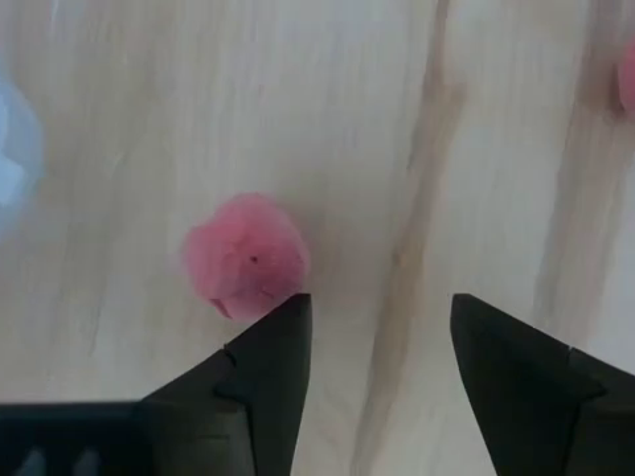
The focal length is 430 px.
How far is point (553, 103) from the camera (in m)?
0.130
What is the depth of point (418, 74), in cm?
12.7
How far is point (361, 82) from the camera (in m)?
0.126
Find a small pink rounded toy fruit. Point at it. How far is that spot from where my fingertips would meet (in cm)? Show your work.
Where the fingertips would meet: pixel (385, 316), depth ≈ 11.0 cm
Small pink rounded toy fruit: pixel (246, 258), depth ≈ 11.4 cm
Forward = object depth - fingertip depth = 11.4 - 11.0 = 0.4 cm
Right of the fingertips ≈ -3.6 cm
Down from the fingertips ≈ -1.5 cm
Straight-line distance = √(forward² + right² + down²) = √(0.4² + (-3.6)² + (-1.5)²) = 3.9 cm
